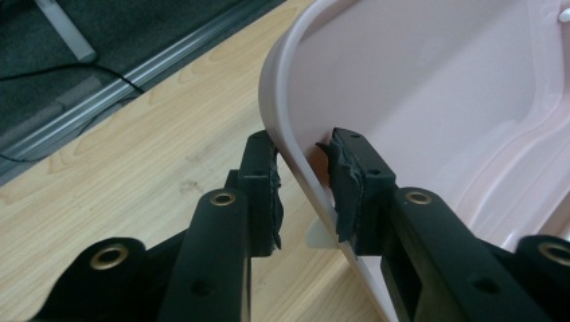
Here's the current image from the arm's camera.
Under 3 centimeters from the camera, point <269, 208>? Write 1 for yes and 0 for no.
0
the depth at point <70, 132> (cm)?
101.7 centimeters
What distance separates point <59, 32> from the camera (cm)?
115.8 centimeters
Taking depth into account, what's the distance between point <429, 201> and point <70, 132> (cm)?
123.4 centimeters
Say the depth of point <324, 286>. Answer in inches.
10.2 inches
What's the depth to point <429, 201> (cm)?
7.5 centimeters
